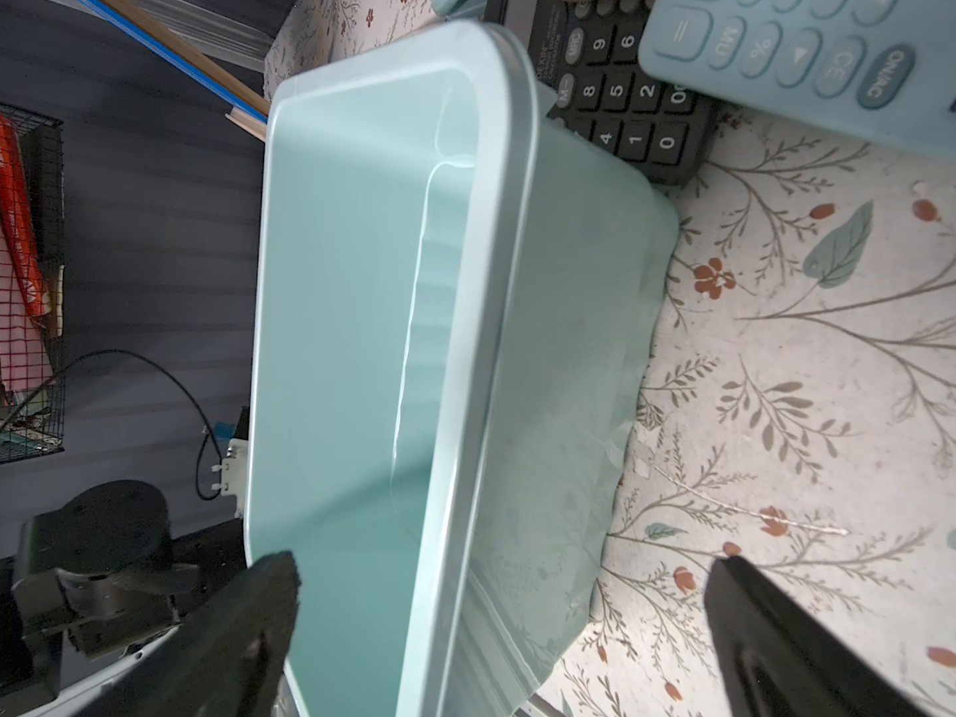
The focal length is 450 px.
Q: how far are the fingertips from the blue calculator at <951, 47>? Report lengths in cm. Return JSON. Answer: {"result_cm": 19.2}
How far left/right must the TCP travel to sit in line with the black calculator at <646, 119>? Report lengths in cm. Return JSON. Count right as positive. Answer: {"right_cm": 6.8}
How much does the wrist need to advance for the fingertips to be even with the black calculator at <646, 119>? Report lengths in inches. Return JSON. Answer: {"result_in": 7.0}
